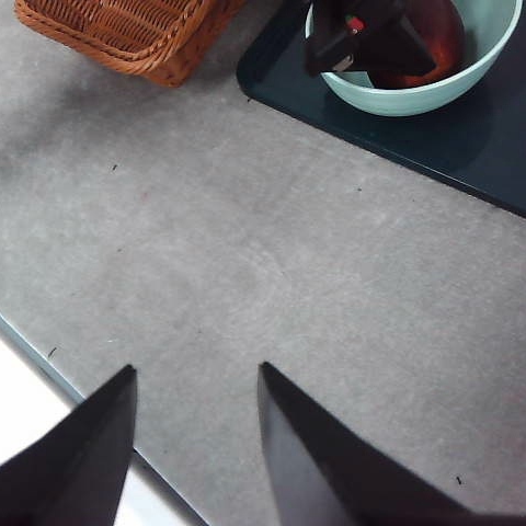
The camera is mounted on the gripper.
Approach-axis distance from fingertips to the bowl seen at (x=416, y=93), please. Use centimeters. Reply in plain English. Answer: Projected onto the approach axis, the distance from the fingertips to the bowl seen at (x=416, y=93) comes to 19.4 cm.
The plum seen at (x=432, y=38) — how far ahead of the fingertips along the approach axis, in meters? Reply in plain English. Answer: The remaining forward travel before the fingers are even with the plum seen at (x=432, y=38) is 0.216 m.
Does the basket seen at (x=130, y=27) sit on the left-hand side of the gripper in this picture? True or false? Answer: true
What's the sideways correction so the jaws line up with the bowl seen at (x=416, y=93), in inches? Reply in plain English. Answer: Taken left-right from the claw, the bowl seen at (x=416, y=93) is located 4.9 in right.
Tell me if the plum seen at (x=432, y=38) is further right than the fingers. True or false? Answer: true
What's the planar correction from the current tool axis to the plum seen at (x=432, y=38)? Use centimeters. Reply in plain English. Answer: The sideways and vertical offset from the gripper's axis to the plum seen at (x=432, y=38) is 13.9 cm right and 8.9 cm up.
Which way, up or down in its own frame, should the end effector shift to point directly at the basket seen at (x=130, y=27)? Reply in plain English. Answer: In the gripper's own frame, the vertical direction toward the basket seen at (x=130, y=27) is up.
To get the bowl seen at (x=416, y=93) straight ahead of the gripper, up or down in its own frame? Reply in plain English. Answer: For pointing at the bowl seen at (x=416, y=93), the required vertical shift in the tool frame is up.
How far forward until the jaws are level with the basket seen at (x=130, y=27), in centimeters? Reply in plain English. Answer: The approach-axis offset between the TCP and the basket seen at (x=130, y=27) is 39.4 cm.
